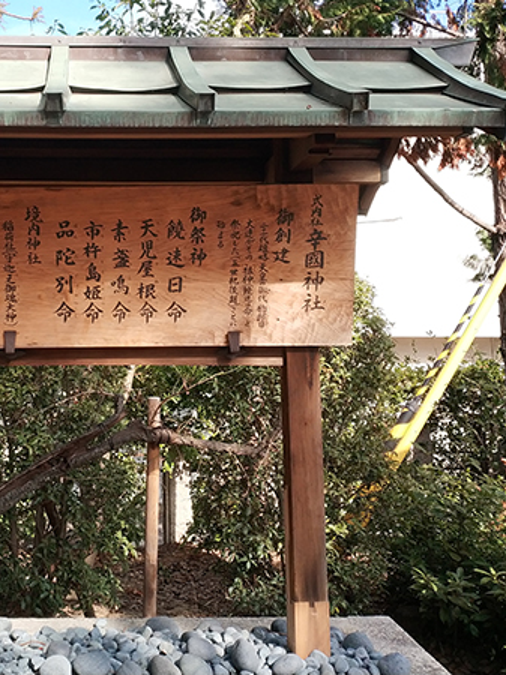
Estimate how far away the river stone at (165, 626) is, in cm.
331.7
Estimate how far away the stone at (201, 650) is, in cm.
303.4
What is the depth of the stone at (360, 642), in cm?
309.3
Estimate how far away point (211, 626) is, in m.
3.335
